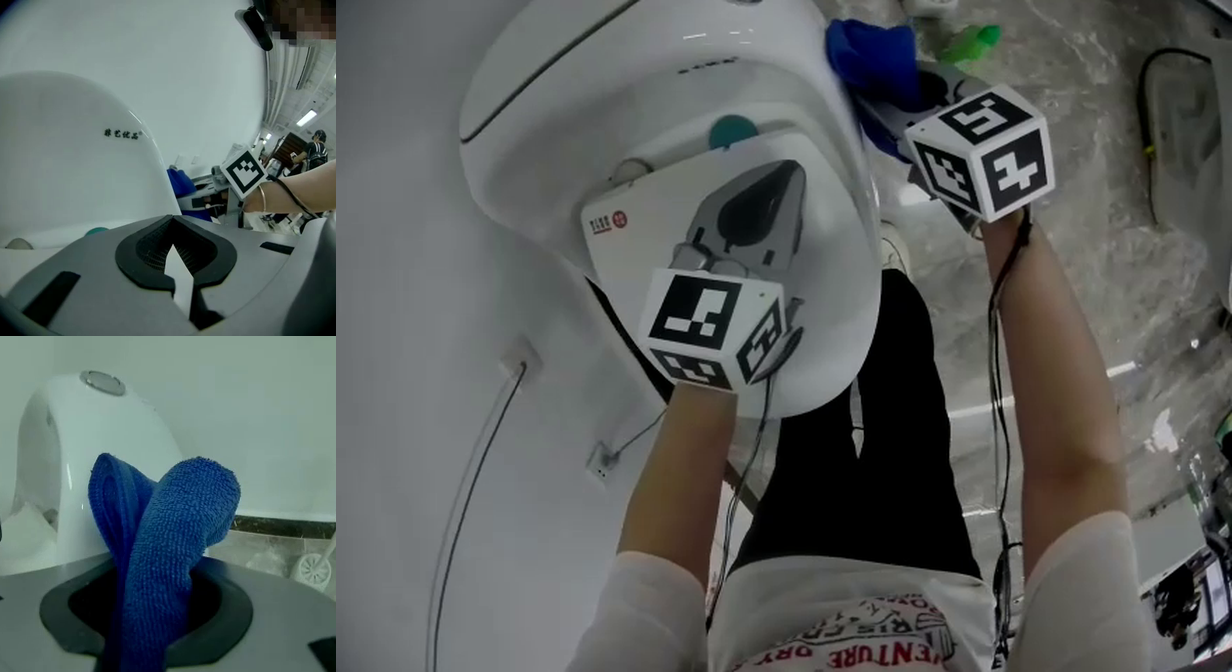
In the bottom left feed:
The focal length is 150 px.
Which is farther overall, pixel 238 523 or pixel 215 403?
pixel 238 523

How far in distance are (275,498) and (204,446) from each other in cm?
27.3

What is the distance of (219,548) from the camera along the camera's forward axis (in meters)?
0.599

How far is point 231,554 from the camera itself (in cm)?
56.4

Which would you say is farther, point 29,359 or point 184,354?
point 29,359

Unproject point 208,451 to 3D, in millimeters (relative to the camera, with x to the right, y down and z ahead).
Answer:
(122, -153, 436)

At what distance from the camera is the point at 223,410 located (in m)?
0.344

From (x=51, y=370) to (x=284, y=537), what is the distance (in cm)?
119.6

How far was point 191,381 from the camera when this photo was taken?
1.035 feet

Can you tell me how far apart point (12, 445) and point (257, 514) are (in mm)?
1077

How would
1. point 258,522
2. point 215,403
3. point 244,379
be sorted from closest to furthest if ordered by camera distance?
point 244,379 < point 215,403 < point 258,522

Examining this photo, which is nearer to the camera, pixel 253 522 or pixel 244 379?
pixel 244 379

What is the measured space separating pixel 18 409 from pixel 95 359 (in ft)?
1.679

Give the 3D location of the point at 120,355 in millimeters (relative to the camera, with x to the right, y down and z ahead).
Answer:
(-131, -431, 315)

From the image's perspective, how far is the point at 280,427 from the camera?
31.3 centimetres

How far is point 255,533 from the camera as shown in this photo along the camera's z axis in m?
0.564

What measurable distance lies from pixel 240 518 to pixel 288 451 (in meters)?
0.286

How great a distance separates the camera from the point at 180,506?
0.076 meters

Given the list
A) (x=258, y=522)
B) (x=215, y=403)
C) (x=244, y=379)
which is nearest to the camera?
(x=244, y=379)

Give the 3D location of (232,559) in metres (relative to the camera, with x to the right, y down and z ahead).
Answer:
(0.237, 0.206, 0.550)

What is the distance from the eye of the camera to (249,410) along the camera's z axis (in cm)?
31.6

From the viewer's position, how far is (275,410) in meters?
0.288

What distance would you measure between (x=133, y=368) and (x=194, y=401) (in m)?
0.207
